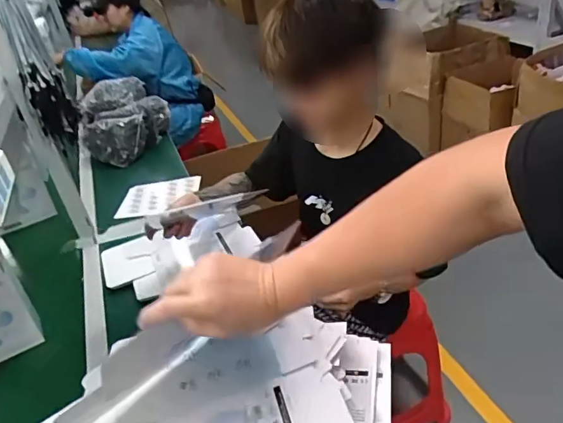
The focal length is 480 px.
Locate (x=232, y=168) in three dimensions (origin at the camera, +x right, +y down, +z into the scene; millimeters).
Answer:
(-195, -172, 1947)

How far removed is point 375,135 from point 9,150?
41.65 inches

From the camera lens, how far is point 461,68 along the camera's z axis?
8.670ft

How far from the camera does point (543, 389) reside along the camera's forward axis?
53.87 inches

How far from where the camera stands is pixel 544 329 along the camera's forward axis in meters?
1.354

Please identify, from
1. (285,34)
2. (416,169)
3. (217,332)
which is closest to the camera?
(416,169)

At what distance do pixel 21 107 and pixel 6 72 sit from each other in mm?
78

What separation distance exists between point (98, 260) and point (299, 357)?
63.5 cm

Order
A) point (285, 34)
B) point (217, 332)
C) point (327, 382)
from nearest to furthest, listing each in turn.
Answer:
point (217, 332) < point (327, 382) < point (285, 34)

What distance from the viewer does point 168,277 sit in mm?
1102

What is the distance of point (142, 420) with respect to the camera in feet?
2.232

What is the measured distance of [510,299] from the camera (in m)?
1.354

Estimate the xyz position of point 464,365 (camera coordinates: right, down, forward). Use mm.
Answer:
(557, 469, 1453)

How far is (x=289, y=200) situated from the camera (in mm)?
1318

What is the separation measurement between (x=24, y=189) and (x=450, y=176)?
55.23 inches

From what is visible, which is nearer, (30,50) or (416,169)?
(416,169)

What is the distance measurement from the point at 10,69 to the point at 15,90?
4.4 centimetres

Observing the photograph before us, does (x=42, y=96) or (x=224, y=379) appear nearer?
(x=224, y=379)

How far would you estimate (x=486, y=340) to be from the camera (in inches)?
55.52

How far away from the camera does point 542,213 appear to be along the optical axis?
0.340m

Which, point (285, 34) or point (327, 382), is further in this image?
point (285, 34)

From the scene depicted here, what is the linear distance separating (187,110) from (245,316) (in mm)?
2220

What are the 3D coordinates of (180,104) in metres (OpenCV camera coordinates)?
(-0.521, -0.551, 2.528)
